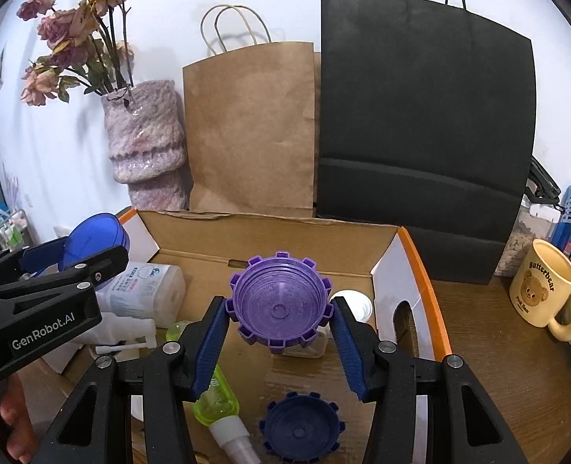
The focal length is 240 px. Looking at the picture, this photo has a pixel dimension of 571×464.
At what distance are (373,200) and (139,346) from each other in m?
0.258

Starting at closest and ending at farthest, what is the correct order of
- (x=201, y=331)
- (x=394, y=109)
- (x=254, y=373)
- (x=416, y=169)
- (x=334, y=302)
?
(x=201, y=331)
(x=334, y=302)
(x=254, y=373)
(x=394, y=109)
(x=416, y=169)

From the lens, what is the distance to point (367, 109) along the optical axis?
0.199 meters

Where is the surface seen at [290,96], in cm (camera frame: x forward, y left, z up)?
(25.2, -0.7, 15.9)

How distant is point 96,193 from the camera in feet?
1.705

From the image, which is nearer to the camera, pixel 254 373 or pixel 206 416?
pixel 206 416

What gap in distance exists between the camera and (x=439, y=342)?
112mm

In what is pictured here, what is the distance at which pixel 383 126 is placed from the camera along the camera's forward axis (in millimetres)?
202

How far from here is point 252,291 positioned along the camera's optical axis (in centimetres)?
11.9

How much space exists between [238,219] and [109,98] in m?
0.259

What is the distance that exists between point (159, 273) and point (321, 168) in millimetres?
192

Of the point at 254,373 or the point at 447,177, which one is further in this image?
the point at 447,177

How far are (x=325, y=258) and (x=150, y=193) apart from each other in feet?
0.912

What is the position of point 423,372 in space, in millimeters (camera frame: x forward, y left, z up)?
(62, -48, -47)

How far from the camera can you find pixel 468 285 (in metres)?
0.238

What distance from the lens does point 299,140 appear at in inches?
10.68

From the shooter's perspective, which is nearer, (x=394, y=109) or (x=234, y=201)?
(x=394, y=109)

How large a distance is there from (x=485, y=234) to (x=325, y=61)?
0.845 ft

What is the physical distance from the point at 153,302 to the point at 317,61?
1.037ft

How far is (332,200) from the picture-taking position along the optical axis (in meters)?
0.251

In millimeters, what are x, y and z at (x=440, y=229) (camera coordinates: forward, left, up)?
(229, -173, 3)

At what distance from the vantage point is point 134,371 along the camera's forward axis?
0.196ft

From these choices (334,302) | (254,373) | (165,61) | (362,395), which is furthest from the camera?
(165,61)
